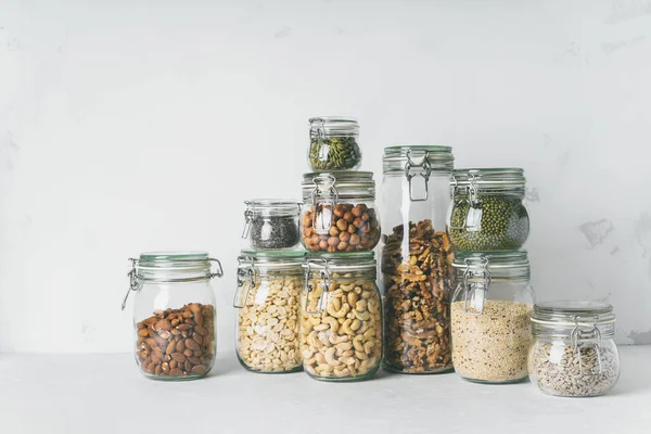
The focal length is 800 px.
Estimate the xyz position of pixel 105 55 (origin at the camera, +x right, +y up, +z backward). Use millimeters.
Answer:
(-447, 328, -1616)

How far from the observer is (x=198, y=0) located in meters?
1.61

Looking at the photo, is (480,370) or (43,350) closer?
(480,370)

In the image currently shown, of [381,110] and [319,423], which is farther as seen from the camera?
[381,110]

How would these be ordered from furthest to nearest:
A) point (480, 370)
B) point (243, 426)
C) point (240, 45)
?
point (240, 45) → point (480, 370) → point (243, 426)

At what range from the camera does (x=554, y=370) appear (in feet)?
3.94

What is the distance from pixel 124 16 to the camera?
1614 millimetres

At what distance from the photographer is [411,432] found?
3.48ft

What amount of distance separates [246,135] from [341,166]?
1.05 ft

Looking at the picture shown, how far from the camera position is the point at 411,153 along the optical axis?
1.40m

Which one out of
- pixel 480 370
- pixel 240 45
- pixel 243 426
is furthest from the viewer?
pixel 240 45

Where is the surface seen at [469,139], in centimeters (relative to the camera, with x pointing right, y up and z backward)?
(29, 16, -162)

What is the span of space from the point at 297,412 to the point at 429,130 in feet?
2.30

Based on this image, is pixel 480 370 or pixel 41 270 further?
pixel 41 270

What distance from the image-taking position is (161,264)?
1.39 meters

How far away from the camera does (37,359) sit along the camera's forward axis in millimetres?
1562

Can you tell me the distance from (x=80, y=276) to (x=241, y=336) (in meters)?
0.41

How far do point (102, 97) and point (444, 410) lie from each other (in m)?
0.94

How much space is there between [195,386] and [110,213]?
473 mm

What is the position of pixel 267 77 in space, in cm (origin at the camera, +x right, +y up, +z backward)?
(-12, 28, -162)

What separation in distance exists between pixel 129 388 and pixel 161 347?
3.4 inches

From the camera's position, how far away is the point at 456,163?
1.62 metres

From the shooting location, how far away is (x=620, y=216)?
1632 mm
